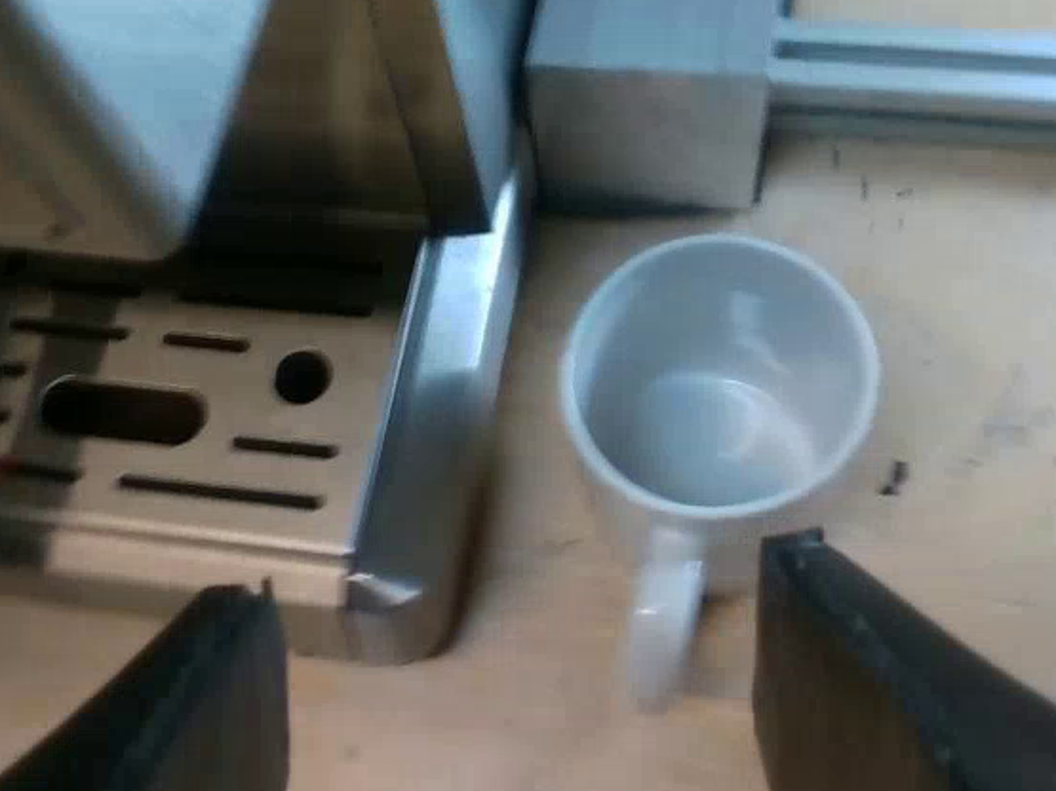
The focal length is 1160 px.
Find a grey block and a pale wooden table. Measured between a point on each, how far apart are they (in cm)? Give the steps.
Grey block: at (655, 50), depth ≈ 37.2 cm
Pale wooden table: at (988, 383), depth ≈ 39.5 cm
Offset across the image ≈ 15.7 cm
Depth offset = 39.5 - 37.2 = 2.3 cm
Straight-line distance = √(offset across the image² + depth offset²) = √(15.7² + 2.3²) = 15.9 cm
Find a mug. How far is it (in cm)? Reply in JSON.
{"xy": [718, 392], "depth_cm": 39.5}
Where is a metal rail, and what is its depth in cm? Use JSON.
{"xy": [931, 75], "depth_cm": 41.1}
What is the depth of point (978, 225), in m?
0.419
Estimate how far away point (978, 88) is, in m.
0.405
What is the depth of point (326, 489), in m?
0.349
